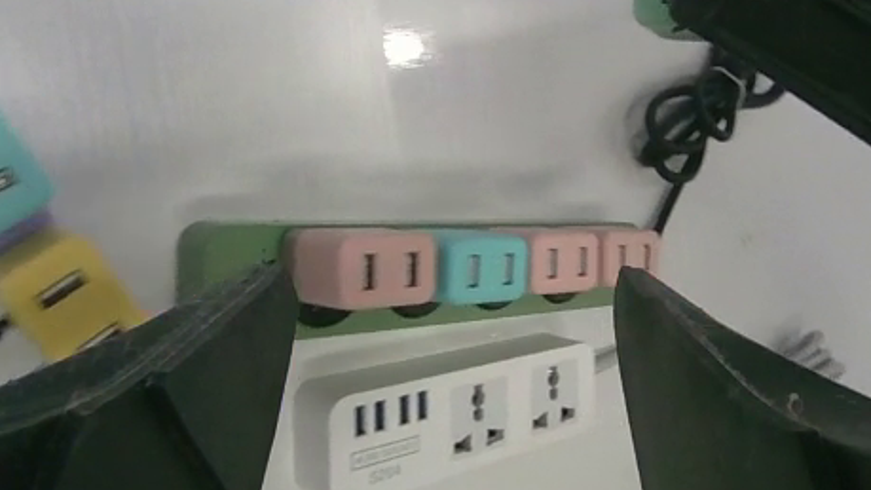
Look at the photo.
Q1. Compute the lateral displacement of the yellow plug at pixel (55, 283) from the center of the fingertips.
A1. Maybe 0.11 metres left.

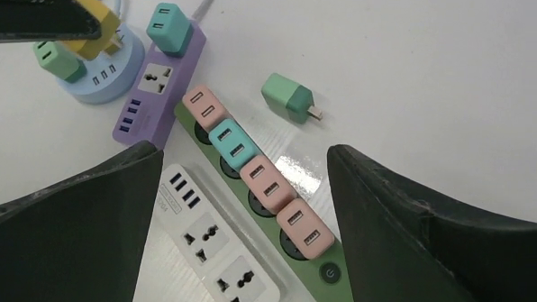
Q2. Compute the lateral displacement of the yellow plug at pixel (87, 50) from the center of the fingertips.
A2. Maybe 0.12 metres left.

